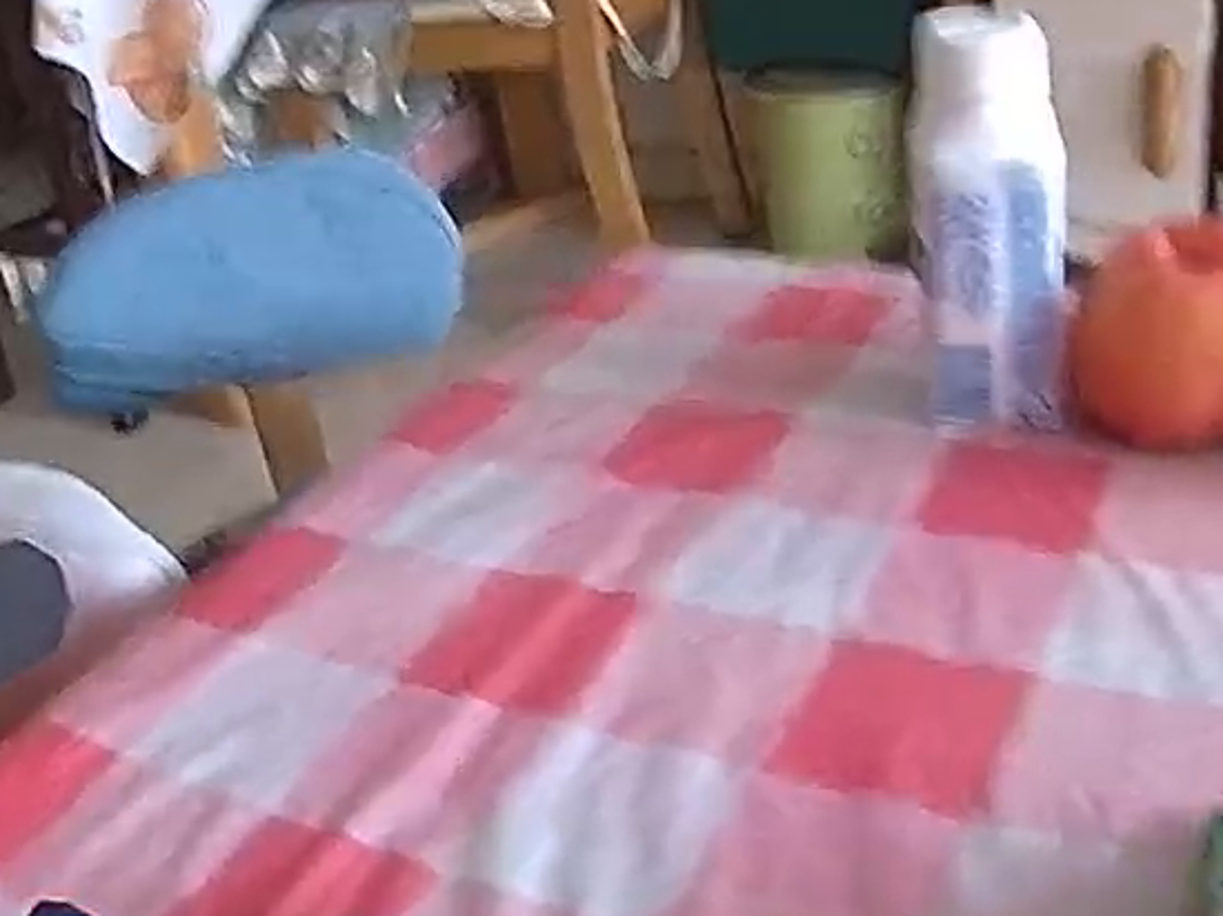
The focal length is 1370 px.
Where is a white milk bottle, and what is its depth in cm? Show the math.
Pixel: (992, 172)
Opposite edges: (915, 216), (1066, 216)
Apparent span = 1066 − 915 = 151 px
Physical span ≈ 4.9 cm
Distance from the camera = focal length × physical span / apparent span = 1370 × 4.9 / 151 = 44.5 cm
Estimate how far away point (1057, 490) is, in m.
0.421
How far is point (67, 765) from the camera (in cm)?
35.9
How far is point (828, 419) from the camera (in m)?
0.480
